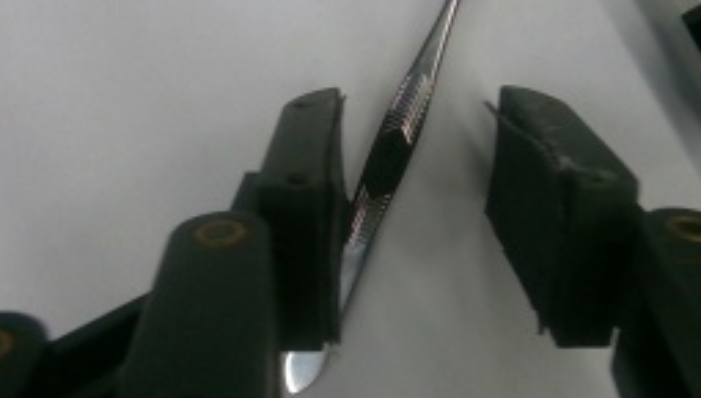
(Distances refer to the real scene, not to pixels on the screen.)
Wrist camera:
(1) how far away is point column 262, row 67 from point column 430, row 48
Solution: 32 mm
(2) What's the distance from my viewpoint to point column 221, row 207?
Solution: 117 mm
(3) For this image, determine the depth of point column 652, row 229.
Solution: 69 mm
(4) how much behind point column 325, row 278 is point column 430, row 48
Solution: 28 mm
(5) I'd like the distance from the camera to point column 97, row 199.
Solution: 118 mm
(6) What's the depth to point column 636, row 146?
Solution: 109 mm
